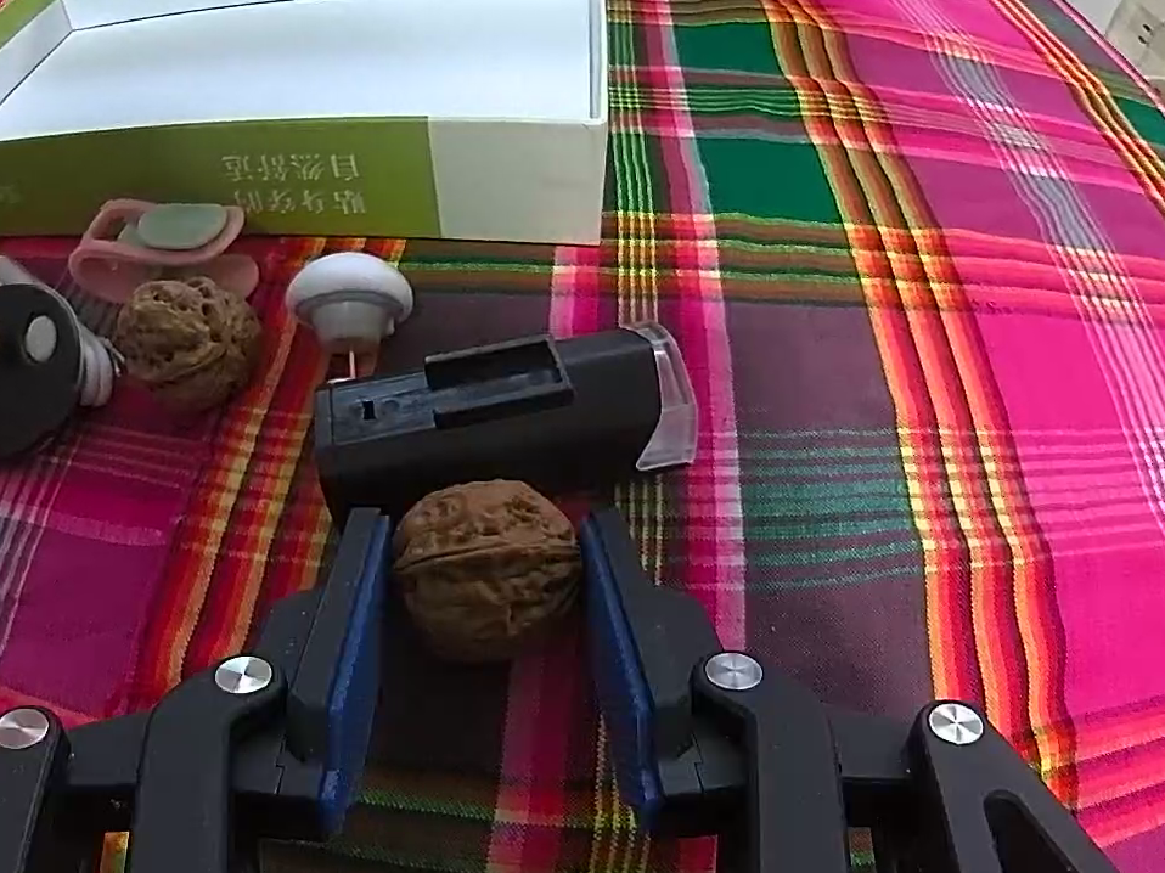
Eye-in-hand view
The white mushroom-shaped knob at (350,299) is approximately 21 mm in width.
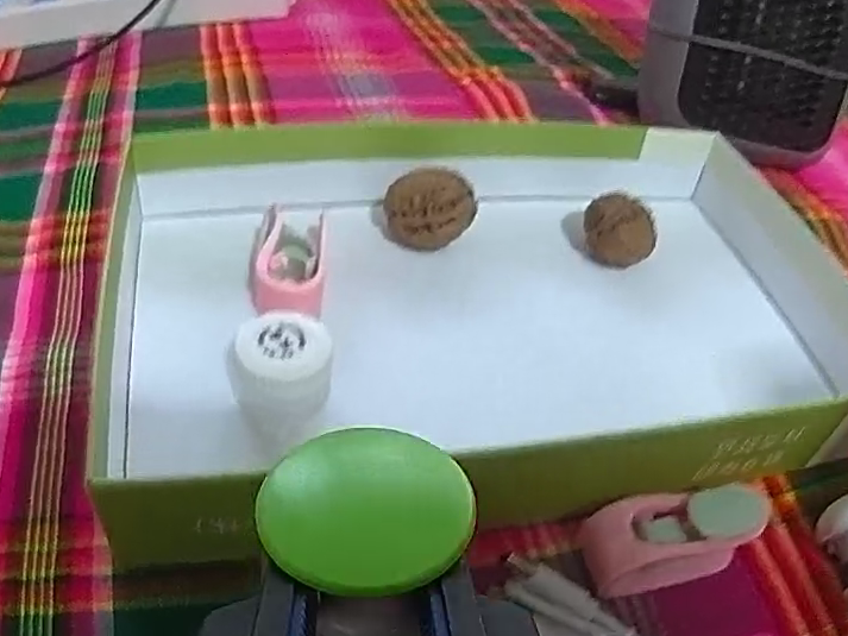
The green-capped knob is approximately 32 mm in width.
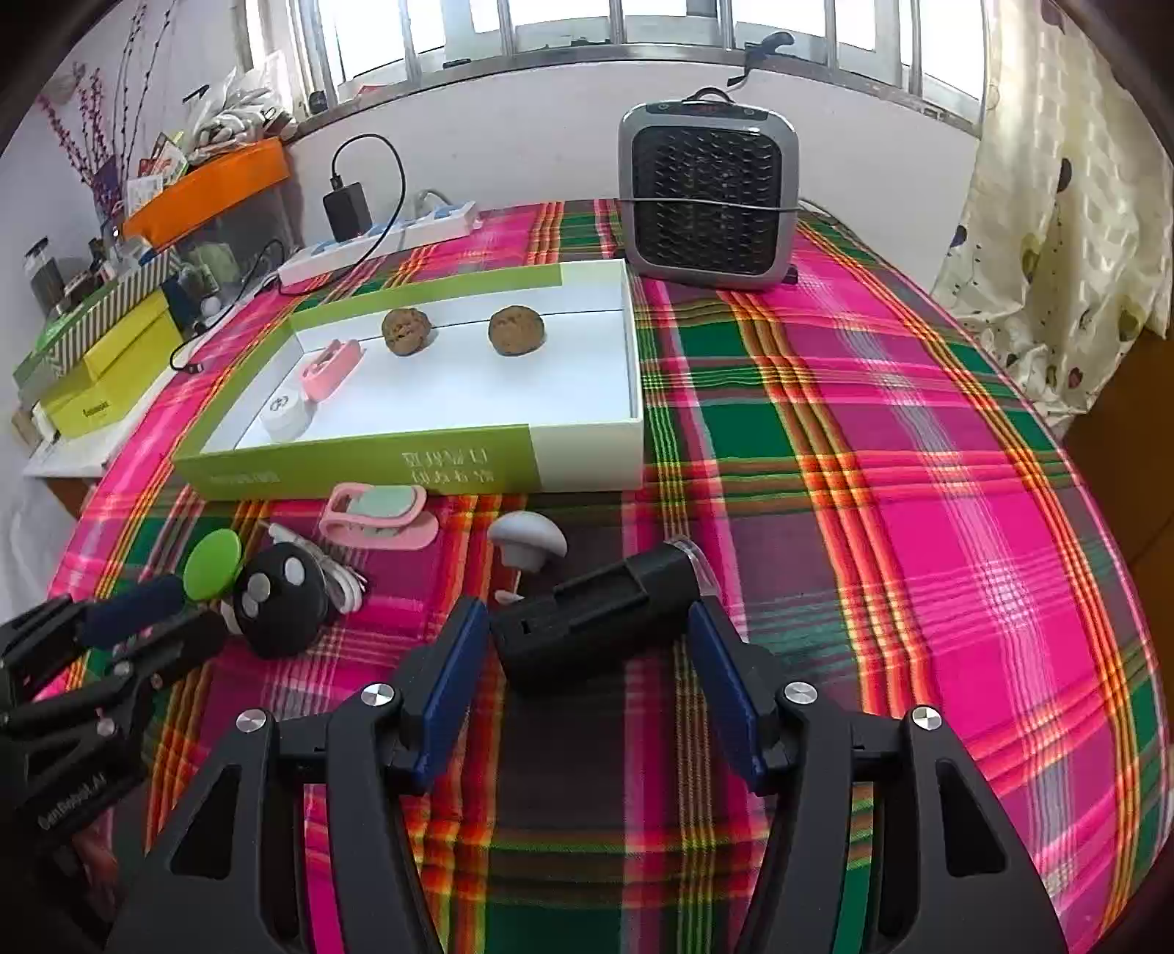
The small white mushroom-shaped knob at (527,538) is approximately 19 mm in width.
